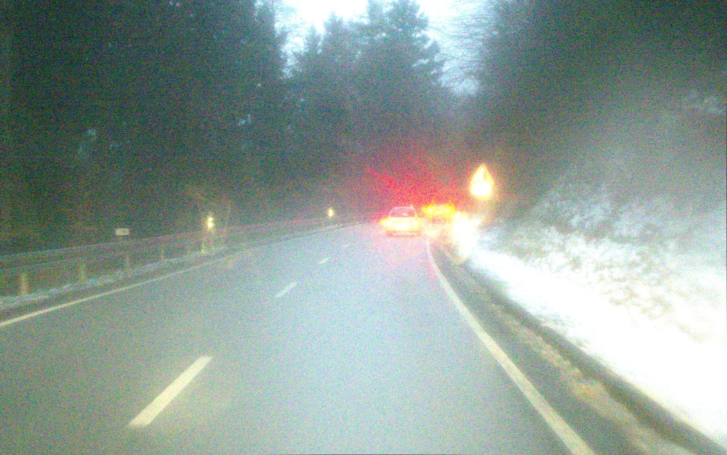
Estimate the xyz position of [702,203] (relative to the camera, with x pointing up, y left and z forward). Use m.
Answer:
(0.27, -4.83, 18.34)

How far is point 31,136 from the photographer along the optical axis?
2504 centimetres

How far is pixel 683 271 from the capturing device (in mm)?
16299

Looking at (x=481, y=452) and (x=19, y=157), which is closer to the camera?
(x=481, y=452)

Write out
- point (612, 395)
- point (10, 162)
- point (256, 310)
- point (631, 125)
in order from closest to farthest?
point (612, 395) < point (256, 310) < point (10, 162) < point (631, 125)

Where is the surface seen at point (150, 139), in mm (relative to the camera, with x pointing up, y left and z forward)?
(3043, 7717, 47545)

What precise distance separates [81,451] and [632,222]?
1493cm

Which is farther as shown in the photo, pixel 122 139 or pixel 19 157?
pixel 122 139

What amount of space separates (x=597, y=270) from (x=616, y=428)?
39.2 ft

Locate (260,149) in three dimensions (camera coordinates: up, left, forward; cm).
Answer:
(355, 491, 6343)

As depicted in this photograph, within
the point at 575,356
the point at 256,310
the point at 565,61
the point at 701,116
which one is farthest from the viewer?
the point at 565,61

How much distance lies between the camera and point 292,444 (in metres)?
8.11

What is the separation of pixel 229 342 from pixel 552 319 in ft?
13.5

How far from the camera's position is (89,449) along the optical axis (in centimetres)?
798

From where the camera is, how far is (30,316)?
16811 millimetres

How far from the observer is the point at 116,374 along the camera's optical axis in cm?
1127

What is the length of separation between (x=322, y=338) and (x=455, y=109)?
31.8 m

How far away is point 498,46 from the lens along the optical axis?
148 ft

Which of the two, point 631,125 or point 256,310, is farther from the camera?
point 631,125

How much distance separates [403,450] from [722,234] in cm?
924

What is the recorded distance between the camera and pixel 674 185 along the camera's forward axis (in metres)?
19.3

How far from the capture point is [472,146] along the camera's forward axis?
149ft

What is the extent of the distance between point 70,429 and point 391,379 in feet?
11.3
